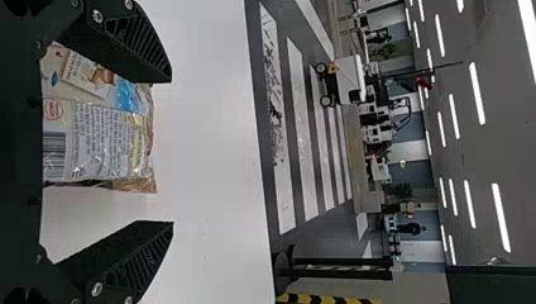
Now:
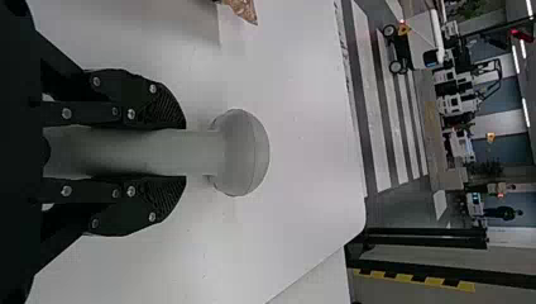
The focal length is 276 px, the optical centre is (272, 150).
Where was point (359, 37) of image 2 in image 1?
[293, 73]
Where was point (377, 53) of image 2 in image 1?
[309, 88]
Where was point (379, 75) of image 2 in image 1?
[311, 106]
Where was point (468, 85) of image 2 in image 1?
[385, 117]
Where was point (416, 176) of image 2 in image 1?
[341, 201]
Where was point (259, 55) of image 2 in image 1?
[165, 188]
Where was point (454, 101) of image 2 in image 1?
[375, 131]
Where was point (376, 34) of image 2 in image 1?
[309, 70]
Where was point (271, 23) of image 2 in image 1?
[180, 148]
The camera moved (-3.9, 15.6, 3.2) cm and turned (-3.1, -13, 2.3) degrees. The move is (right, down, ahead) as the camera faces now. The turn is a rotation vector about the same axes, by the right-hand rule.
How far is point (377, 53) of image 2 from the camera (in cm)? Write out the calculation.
In image 1: (309, 88)
Lens distortion: small
Corrected for the turn = (309, 88) rotated by (3.1, 13, -2.3) degrees = (374, 65)
Disparity in y = 65 - 53 = 12 px
Pixels from centre = 65 - 150 = -85 px
Depth = (focal length · move down - pixels from centre · move ahead) / disparity = (276 · 15.6 - (-85) · 3.2) / 12 = (4305.6 - (-272)) / 12 = 4577.6 / 12 = 381.5 cm
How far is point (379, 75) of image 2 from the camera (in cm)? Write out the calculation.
In image 1: (311, 106)
Lens distortion: small
Corrected for the turn = (311, 106) rotated by (3.1, 13, -2.3) degrees = (377, 84)
Disparity in y = 84 - 75 = 9 px, too small to triangulate
Depth ≈ 368.2 cm
